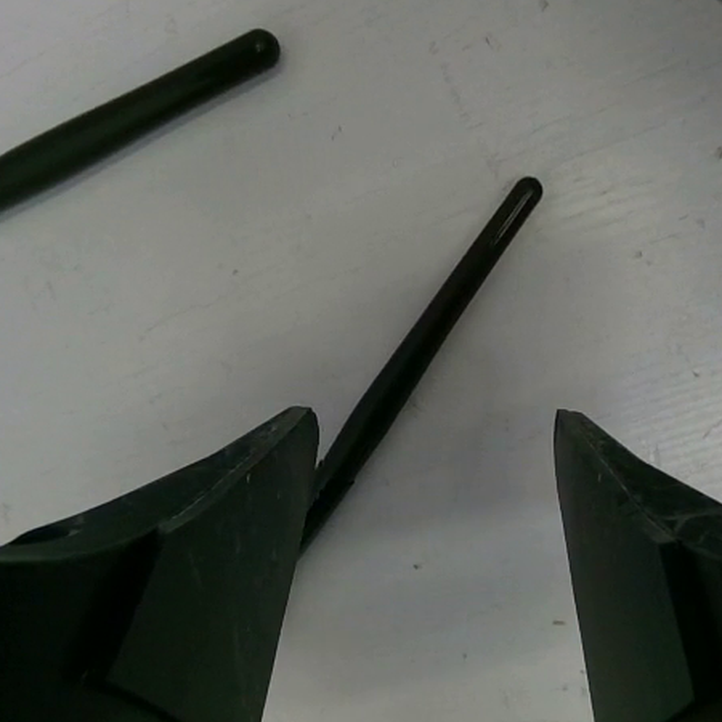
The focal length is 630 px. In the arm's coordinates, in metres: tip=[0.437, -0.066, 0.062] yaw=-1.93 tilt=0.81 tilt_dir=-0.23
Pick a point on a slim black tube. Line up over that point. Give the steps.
Slim black tube: at (58, 154)
Spot straight below the gripper: (457, 397)
Gap right in the image ≈ -0.123 m
Gap up in the image ≈ 0.075 m
Image right, in the arm's axes = (cos(yaw), sin(yaw)) = (cos(-1.93), sin(-1.93)) = (-0.352, -0.936)
Image up, in the arm's axes = (-sin(yaw), cos(yaw)) = (0.936, -0.352)
Move = gap right * image right + gap up * image up = -0.123 * (-0.352, -0.936) + 0.075 * (0.936, -0.352) = (0.113, 0.089) m
Goal = tip + move = (0.437, -0.066) + (0.113, 0.089) = (0.550, 0.023) m
Length of the move = sqrt(0.113^2 + 0.089^2) = 0.144 m
Lined up before moving (within 0.02 m)? 0.144 >= 0.02, so no
